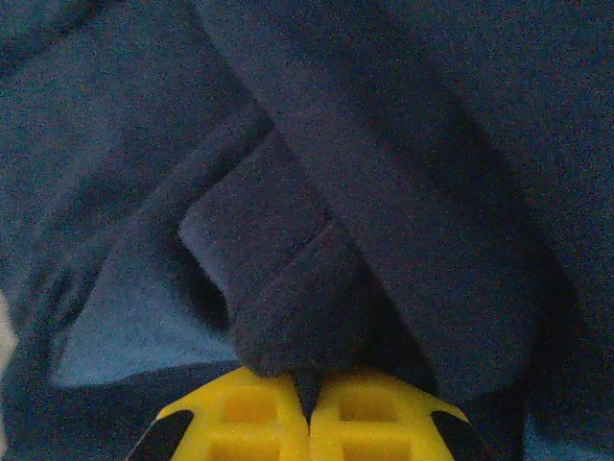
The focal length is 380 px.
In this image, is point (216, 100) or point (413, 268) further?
point (216, 100)

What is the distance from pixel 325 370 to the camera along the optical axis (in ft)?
0.25

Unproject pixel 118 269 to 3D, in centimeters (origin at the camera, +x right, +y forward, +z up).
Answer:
(-4.9, 9.6, -1.1)

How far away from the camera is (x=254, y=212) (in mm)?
78

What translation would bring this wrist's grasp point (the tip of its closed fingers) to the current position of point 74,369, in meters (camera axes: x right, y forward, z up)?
(-0.075, 0.024, -0.010)

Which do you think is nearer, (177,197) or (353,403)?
(353,403)

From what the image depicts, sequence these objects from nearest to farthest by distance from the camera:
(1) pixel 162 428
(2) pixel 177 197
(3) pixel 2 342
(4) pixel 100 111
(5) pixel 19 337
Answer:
(1) pixel 162 428, (2) pixel 177 197, (4) pixel 100 111, (5) pixel 19 337, (3) pixel 2 342

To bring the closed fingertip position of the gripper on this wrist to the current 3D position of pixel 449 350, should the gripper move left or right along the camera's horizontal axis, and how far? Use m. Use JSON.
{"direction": "right", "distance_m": 0.027}

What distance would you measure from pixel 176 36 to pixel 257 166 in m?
0.05

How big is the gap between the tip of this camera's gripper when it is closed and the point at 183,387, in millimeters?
56

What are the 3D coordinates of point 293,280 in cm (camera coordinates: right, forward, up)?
(-0.3, 7.2, -1.0)

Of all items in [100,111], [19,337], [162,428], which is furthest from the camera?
[19,337]

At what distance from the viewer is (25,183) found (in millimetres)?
135

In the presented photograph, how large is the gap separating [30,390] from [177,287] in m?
0.09

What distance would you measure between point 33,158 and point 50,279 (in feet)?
0.14

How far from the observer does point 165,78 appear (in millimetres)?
106

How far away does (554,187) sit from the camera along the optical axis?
6.9 centimetres

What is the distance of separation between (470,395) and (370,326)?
0.080 feet

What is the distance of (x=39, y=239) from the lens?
128mm

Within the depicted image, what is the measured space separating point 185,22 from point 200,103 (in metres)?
0.02

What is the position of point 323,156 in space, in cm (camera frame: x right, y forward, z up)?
(0.2, 7.3, 1.4)

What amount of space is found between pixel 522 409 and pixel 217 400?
0.07 metres

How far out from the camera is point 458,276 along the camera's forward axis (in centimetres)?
7.1

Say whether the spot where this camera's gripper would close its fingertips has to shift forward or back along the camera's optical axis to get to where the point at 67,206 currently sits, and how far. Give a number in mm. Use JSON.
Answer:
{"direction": "forward", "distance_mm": 29}

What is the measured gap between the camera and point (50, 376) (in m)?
0.14

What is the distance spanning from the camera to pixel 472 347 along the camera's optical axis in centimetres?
7.2

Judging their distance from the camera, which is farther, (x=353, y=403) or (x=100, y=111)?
(x=100, y=111)
